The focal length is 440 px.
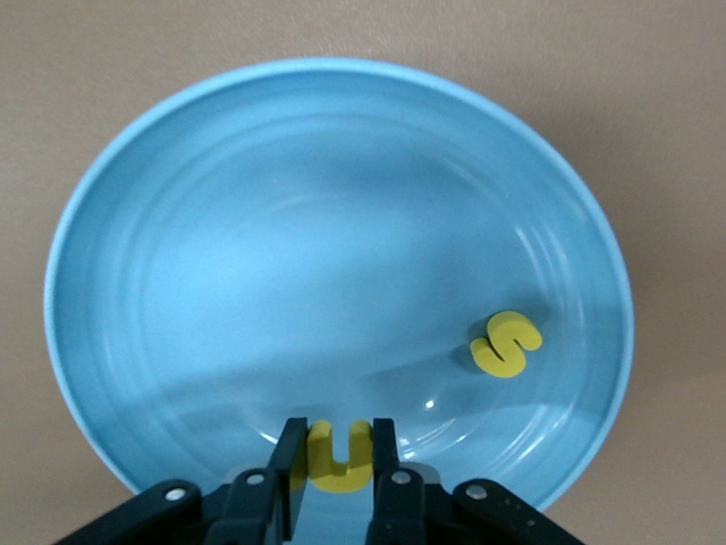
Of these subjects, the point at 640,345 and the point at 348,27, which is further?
the point at 640,345

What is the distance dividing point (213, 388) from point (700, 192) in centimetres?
19.3

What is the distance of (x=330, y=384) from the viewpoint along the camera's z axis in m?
0.174

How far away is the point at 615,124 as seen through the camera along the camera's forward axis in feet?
0.469

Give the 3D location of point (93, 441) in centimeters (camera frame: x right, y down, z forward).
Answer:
(-10.0, 6.0, 16.0)

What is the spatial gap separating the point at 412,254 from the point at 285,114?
0.204 feet

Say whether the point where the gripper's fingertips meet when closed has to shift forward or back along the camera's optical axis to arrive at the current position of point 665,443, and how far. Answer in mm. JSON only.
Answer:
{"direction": "forward", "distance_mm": 24}

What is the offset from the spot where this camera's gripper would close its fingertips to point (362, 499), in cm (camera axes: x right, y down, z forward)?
(0.9, 3.4, 2.6)

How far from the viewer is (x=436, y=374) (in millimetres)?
171

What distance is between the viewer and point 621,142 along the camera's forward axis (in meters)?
0.145

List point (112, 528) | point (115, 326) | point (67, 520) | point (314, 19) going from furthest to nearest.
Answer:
1. point (67, 520)
2. point (115, 326)
3. point (314, 19)
4. point (112, 528)

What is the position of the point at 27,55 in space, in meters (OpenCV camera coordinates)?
(-0.107, -0.071, 0.139)

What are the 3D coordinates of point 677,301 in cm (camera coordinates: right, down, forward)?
(11.8, 0.9, 16.5)

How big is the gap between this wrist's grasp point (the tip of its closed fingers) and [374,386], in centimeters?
2.5

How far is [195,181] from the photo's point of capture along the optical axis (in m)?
0.144

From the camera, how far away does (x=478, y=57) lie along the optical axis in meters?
0.137

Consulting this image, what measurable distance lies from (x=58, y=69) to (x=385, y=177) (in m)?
0.111

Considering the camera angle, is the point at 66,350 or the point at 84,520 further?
the point at 84,520

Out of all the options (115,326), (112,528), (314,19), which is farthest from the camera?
(115,326)

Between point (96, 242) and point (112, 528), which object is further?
point (96, 242)

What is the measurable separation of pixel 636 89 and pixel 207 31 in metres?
0.137

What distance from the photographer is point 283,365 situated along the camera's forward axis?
17.1 cm

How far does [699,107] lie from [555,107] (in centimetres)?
4.6

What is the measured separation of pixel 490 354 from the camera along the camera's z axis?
0.529ft

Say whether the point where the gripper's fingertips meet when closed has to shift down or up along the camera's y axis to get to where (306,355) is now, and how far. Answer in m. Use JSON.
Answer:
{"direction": "up", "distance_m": 0.032}

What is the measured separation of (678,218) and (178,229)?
17.5 cm

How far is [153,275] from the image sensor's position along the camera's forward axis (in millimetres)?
157
